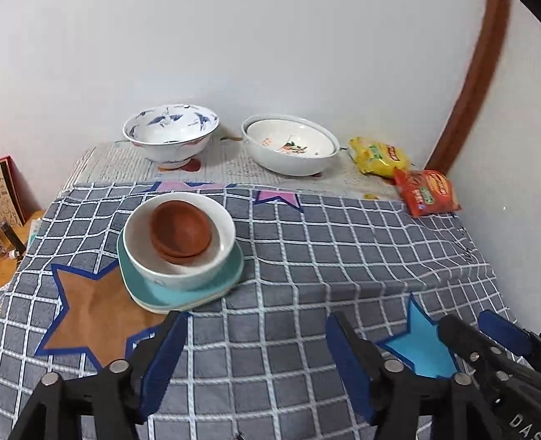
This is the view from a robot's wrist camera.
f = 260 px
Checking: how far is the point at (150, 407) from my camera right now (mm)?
Looks like 55 mm.
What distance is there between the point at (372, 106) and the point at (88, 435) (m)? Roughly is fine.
Just about 0.81 m.
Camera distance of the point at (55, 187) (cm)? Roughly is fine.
About 52 cm from the camera.
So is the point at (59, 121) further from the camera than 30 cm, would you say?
Yes.
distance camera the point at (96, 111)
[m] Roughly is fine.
About 0.44 m.
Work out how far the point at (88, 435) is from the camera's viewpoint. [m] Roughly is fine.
It's about 0.13 m away.
